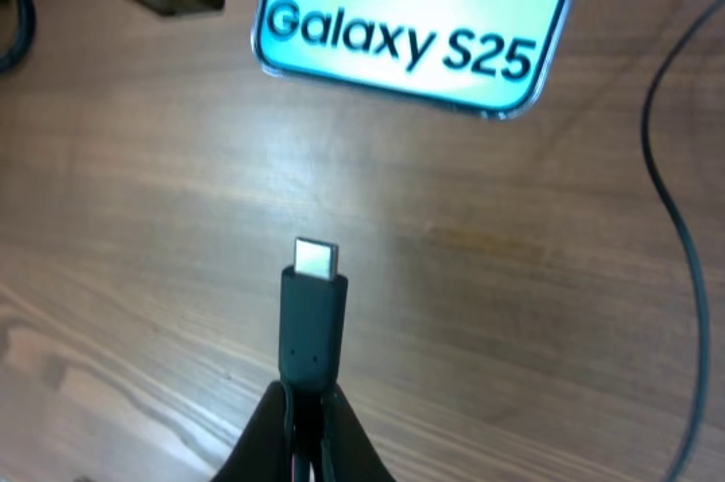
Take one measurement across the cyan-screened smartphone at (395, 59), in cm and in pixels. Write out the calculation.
True size ≈ 6.8 cm
Edges: (260, 59), (550, 59)
Size in the image = 550 - 260 = 290 px
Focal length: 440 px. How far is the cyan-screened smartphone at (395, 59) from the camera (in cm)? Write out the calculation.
Distance from the camera = focal length × true size / size in the image = 440 × 6.8 / 290 = 10.3 cm
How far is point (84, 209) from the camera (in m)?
0.548
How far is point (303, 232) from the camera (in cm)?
40.7
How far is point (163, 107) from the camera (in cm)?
50.7
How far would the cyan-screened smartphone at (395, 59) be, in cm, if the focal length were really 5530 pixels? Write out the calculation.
Distance from the camera = focal length × true size / size in the image = 5530 × 6.8 / 290 = 129.7 cm
